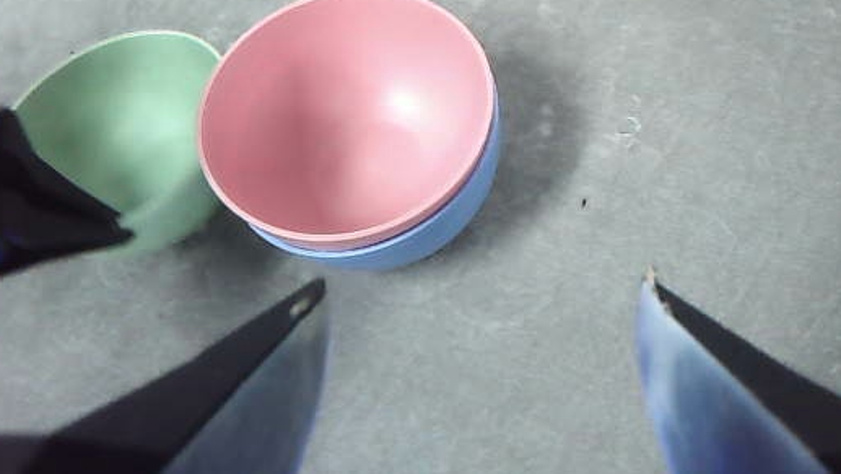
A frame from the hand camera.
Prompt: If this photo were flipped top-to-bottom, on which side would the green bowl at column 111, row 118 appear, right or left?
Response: left

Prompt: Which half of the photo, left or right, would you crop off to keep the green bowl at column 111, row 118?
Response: right

